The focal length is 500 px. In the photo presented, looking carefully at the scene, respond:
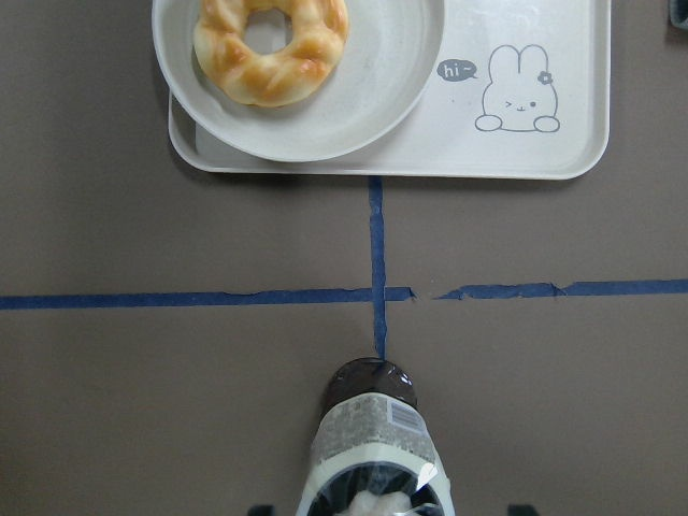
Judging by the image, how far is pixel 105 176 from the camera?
366 millimetres

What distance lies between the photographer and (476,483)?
0.36 meters

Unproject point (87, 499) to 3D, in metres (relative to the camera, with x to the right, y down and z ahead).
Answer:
(-0.189, 0.178, 0.363)

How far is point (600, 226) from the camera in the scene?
35.6 cm

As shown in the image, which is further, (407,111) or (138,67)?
(138,67)

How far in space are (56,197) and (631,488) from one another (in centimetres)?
46.8

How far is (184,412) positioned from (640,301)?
1.109 ft

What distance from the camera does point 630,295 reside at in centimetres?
35.5

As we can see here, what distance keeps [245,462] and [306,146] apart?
0.23 metres

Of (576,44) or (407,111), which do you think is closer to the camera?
(407,111)

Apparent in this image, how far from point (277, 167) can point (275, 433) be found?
192mm

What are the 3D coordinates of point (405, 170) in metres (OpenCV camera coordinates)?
(0.043, -0.062, 0.356)

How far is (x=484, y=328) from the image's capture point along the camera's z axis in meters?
0.36

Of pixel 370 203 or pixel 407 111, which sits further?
pixel 370 203

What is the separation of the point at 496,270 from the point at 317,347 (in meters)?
0.14

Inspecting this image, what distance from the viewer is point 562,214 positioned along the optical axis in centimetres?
35.7

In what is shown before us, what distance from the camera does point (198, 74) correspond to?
0.35 metres

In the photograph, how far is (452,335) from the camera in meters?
0.36

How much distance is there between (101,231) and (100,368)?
0.329 feet

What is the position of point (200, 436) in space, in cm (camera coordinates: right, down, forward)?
(-10.5, 13.1, 36.1)

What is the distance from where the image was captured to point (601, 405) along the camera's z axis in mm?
355
